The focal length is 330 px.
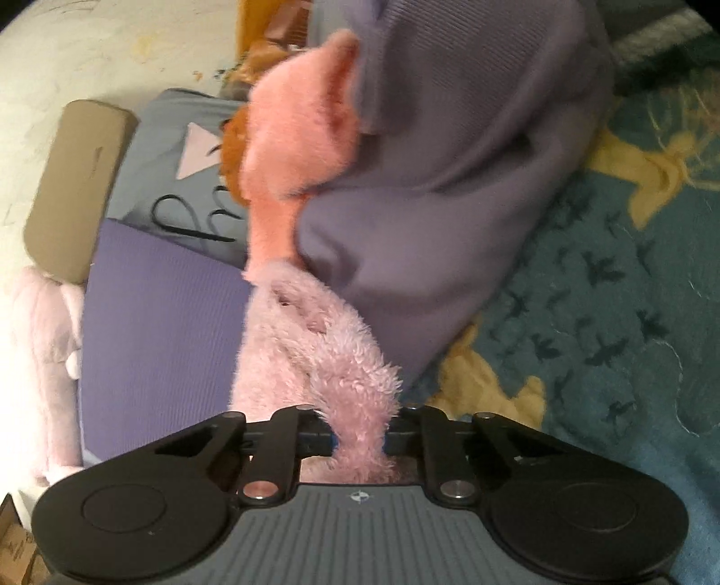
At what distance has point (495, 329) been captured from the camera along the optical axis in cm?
14.3

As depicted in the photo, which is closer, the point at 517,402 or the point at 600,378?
the point at 600,378

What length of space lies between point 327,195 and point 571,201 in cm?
16.0

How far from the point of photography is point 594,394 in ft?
0.286

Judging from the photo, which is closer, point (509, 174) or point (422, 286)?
point (509, 174)

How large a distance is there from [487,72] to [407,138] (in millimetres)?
53

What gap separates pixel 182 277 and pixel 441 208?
407 millimetres

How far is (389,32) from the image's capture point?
0.304ft

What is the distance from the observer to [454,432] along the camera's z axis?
0.080 meters

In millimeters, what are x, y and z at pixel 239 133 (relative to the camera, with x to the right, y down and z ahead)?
(-120, -182, 288)

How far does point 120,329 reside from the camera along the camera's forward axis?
0.443 m

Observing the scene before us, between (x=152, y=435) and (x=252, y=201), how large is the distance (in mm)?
459

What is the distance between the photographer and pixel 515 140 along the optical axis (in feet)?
0.391

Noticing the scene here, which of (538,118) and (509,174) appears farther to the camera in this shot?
(509,174)

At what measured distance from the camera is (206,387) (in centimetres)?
46.5

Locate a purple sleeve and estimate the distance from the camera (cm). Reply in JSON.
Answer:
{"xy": [450, 157], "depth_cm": 13.5}

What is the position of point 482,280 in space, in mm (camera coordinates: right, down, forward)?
(59, -16, 151)

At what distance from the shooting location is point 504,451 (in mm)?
67
